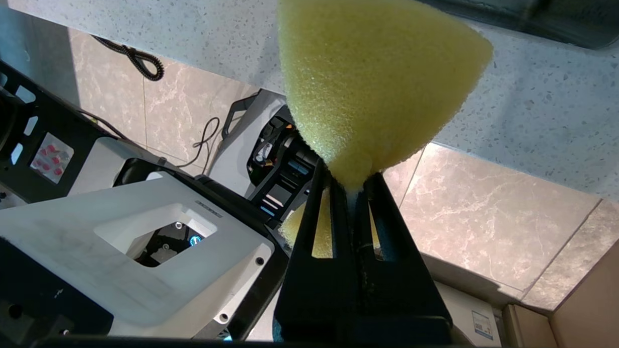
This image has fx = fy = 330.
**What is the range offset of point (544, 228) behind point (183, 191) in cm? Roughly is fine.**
Approximately 70 centimetres

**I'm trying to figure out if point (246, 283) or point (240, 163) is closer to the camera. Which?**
Point (246, 283)

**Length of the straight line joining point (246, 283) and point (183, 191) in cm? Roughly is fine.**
Approximately 15 centimetres

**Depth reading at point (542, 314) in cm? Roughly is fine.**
Approximately 126 centimetres

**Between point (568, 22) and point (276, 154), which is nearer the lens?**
Point (568, 22)

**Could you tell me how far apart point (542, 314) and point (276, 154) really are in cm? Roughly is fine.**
Approximately 122 centimetres

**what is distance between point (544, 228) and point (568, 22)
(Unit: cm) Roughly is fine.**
Approximately 107 centimetres

